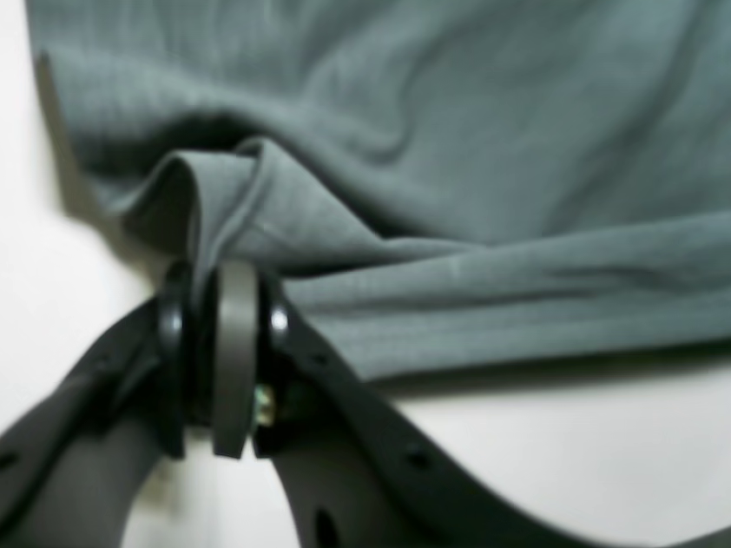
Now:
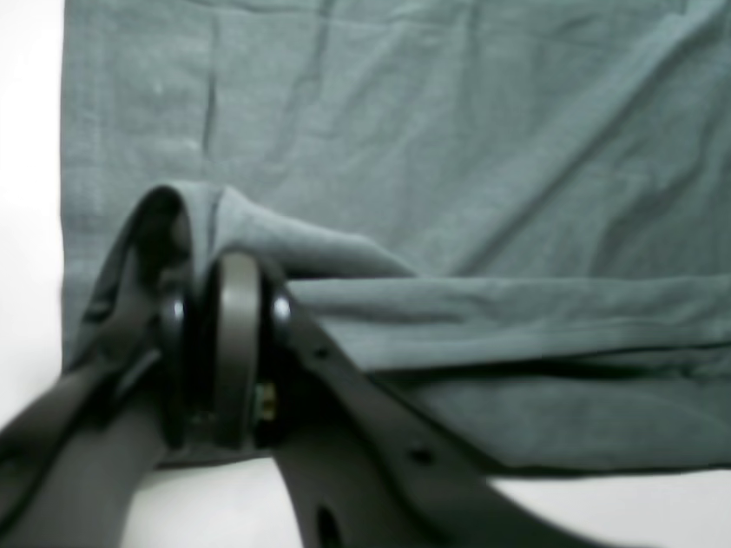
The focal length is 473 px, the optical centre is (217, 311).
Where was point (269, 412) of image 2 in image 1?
on the gripper
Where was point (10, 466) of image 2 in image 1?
on the gripper
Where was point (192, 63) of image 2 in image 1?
out of view
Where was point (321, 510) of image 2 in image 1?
on the gripper
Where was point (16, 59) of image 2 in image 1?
out of view
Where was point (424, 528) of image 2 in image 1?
on the gripper
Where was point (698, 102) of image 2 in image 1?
out of view
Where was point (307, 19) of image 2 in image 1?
out of view
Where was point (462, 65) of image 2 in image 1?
out of view
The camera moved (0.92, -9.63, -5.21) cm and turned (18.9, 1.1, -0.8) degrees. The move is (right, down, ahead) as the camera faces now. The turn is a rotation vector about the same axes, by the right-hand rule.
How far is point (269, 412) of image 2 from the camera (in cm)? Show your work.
Same point in image 1: it moves with the camera, so can't triangulate
Depth ≈ 10.2 cm
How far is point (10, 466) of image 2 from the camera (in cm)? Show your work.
Same point in image 1: it moves with the camera, so can't triangulate
Depth ≈ 6.2 cm
